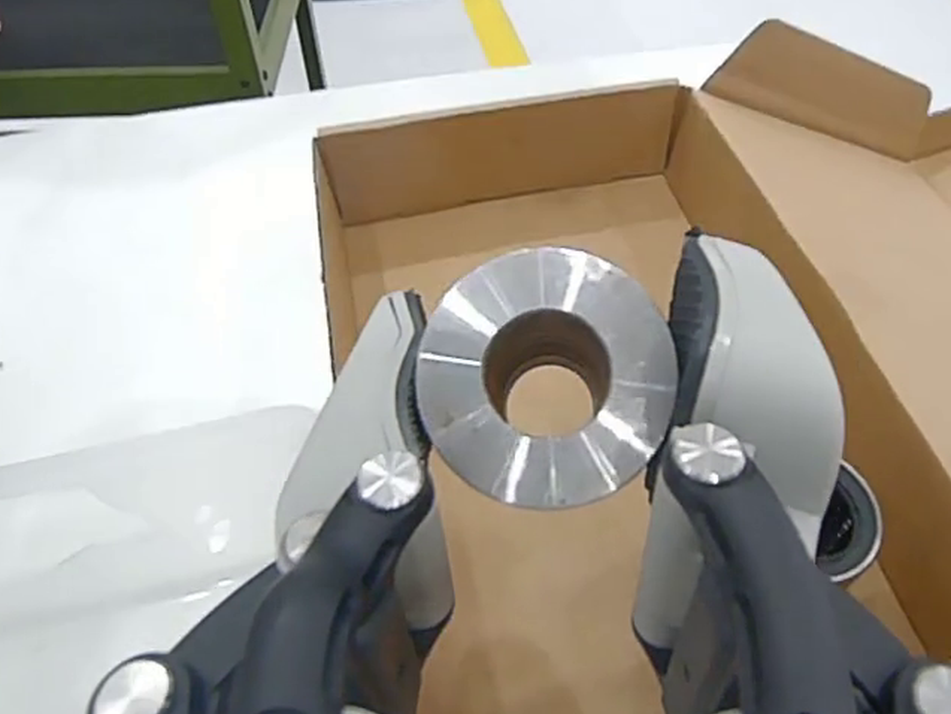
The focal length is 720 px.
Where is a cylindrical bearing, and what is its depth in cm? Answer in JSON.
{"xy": [475, 366], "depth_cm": 10.7}
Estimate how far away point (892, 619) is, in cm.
28.7
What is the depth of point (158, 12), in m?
0.918
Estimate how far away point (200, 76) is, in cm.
75.9
